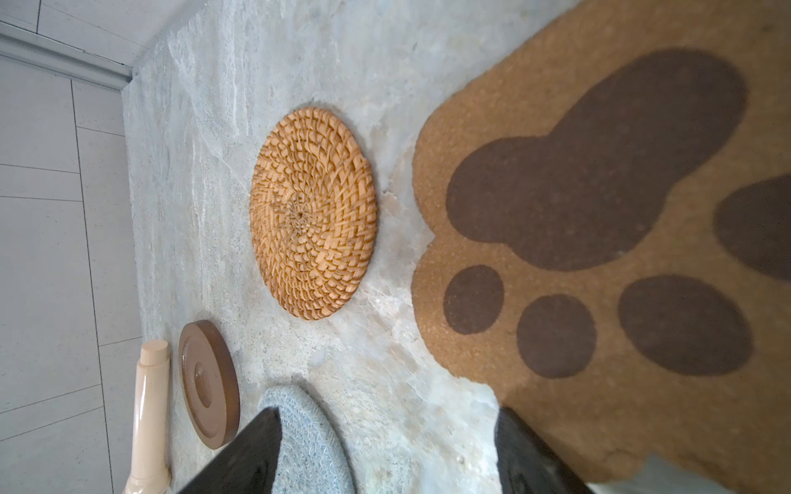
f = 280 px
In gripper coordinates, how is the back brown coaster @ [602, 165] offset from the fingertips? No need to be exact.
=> In the end effector's frame, the offset from the fingertips to the back brown coaster @ [602, 165] is 0.06 m to the right, 0.08 m up and 0.01 m forward.
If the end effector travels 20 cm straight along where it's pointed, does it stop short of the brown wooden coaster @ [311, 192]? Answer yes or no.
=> no
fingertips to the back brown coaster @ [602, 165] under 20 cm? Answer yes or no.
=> yes
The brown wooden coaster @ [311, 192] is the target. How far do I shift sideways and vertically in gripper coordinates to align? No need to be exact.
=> Aligning the claw with the brown wooden coaster @ [311, 192] in the gripper frame takes 0.04 m to the left and 0.05 m up.
